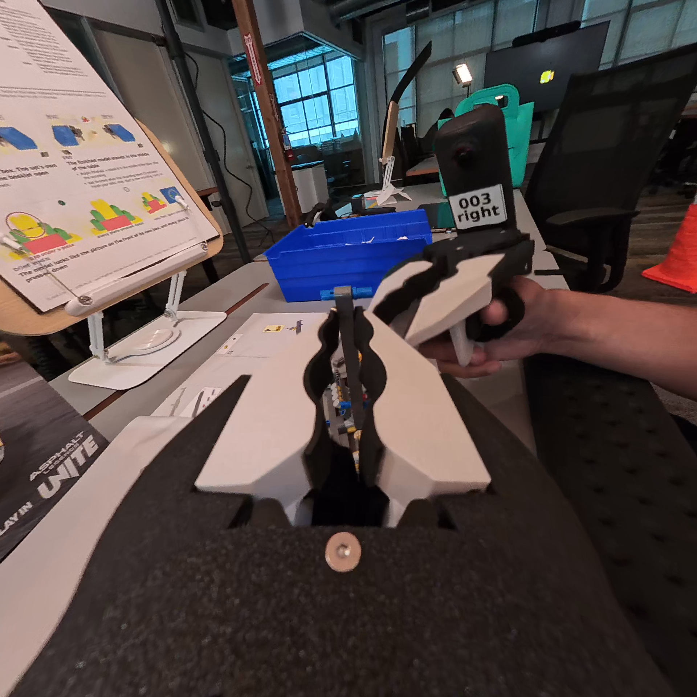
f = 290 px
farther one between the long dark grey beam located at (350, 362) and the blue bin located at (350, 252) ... blue bin
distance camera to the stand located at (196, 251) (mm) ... 465
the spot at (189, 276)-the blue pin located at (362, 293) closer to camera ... blue pin located at (362, 293)
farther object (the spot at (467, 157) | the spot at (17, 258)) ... spot at (17, 258)
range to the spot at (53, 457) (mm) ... 270
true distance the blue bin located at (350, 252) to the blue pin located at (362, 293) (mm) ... 315
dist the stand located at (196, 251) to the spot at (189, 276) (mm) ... 3319
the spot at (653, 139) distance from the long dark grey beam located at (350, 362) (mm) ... 1233
